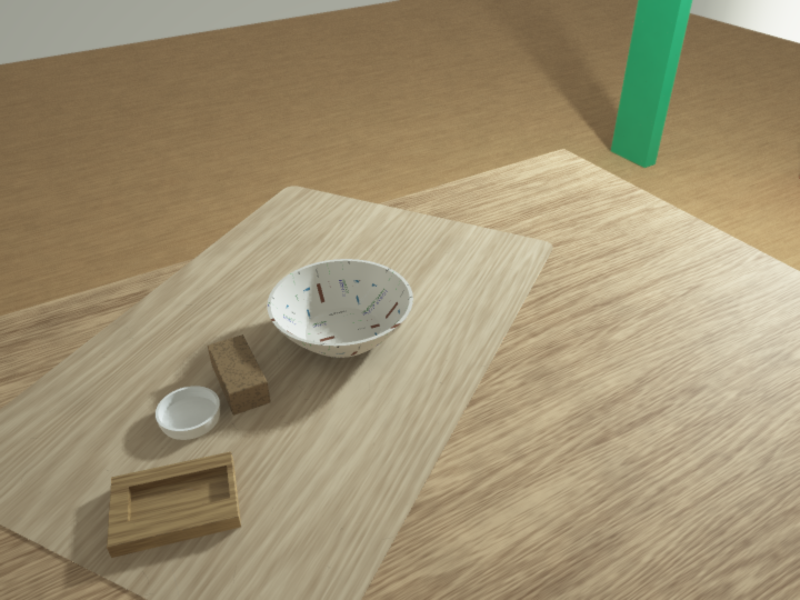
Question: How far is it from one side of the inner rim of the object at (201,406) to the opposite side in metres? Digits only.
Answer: 0.06

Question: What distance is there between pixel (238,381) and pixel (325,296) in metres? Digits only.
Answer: 0.18

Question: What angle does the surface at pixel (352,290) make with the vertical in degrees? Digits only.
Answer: 41

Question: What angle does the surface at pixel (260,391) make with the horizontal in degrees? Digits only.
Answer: 90

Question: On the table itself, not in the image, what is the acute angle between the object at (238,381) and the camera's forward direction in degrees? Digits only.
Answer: 26

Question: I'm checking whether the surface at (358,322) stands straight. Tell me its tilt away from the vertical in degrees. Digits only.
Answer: 90

